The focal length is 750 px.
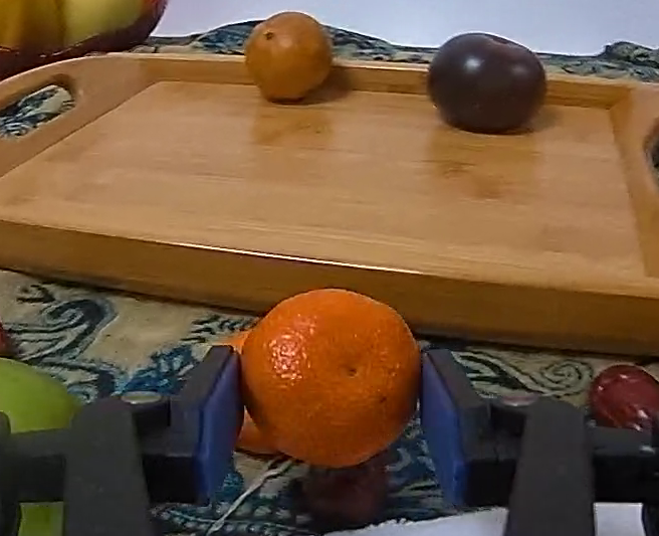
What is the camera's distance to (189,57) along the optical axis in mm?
493

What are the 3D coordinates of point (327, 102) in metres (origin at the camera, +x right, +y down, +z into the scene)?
(-0.001, -0.100, 0.444)

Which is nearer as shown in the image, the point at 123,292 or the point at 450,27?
the point at 123,292

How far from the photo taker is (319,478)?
186 mm

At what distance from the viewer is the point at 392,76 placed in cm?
45.7

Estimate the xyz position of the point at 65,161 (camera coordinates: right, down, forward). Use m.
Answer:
(-0.137, -0.053, 0.371)

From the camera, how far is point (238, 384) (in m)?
0.137

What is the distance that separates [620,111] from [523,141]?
7.8cm

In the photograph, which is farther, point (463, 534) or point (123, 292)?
point (123, 292)

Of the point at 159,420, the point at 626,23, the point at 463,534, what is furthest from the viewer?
the point at 626,23

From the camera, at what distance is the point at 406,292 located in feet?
0.779

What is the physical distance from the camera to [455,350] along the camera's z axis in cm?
24.4

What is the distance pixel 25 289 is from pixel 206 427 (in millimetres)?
201

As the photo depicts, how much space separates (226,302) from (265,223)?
54mm

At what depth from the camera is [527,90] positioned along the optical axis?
1.241 feet

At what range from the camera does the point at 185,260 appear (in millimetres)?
255

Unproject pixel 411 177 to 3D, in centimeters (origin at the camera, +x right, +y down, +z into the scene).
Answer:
(3.7, -4.1, 34.0)

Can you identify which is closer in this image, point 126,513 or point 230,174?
point 126,513

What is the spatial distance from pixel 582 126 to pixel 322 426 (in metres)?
0.321

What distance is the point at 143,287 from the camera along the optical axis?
26.9 cm

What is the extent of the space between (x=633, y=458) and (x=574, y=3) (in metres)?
0.758

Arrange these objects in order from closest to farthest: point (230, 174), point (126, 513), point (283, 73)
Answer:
point (126, 513), point (230, 174), point (283, 73)

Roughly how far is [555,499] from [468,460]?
1.00 inches
